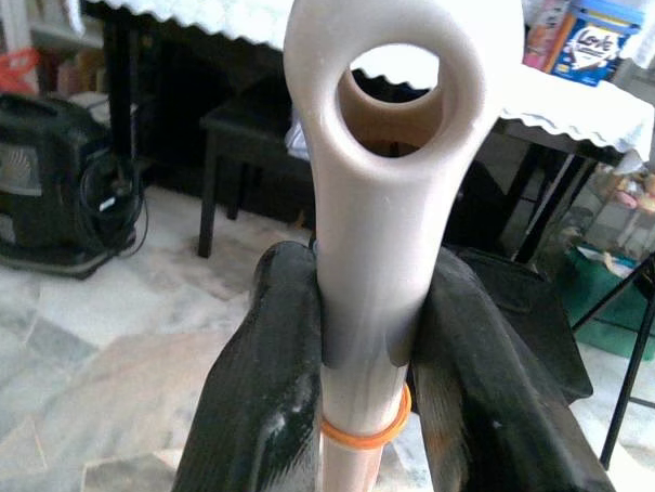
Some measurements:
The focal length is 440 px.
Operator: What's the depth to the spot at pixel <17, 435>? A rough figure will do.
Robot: 83cm
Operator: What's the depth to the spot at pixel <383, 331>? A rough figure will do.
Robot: 8cm
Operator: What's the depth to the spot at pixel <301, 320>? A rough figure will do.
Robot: 7cm
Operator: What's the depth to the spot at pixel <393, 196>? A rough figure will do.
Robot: 6cm
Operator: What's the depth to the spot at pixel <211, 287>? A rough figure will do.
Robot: 123cm
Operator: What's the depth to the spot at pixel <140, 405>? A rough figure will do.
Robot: 91cm
